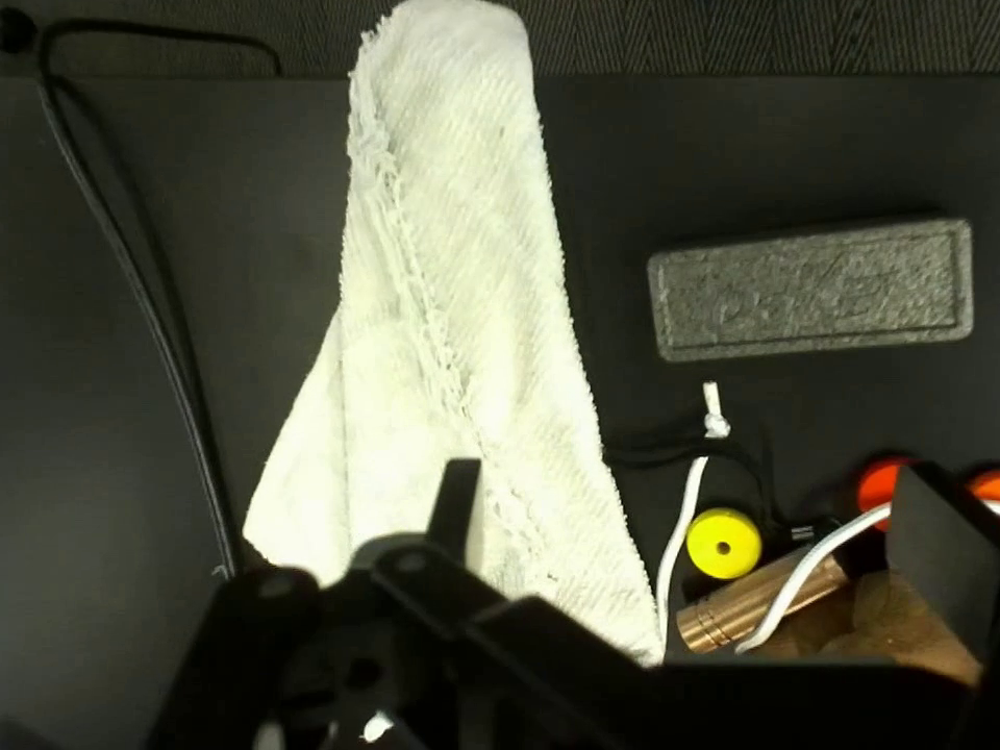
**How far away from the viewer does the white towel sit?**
369 millimeters

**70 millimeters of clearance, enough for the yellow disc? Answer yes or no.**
yes

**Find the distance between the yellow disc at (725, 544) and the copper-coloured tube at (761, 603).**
33 millimeters

